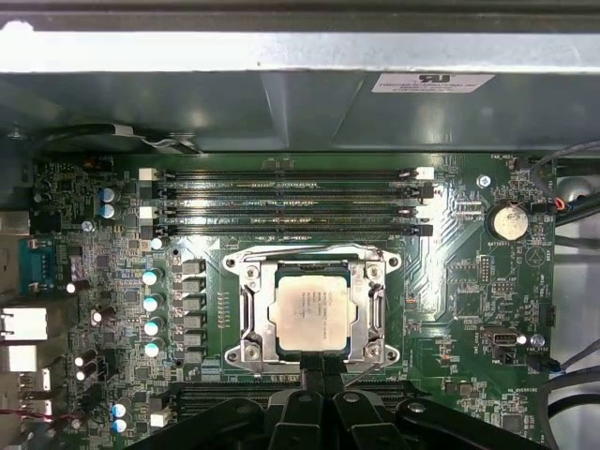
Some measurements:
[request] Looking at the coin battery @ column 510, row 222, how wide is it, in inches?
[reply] 0.9 in.
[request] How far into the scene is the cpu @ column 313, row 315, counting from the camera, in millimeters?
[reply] 212 mm.
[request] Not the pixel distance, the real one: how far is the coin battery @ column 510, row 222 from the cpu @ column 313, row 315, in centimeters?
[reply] 12.5 cm.
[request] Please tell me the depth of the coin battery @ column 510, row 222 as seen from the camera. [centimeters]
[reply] 21.2 cm.
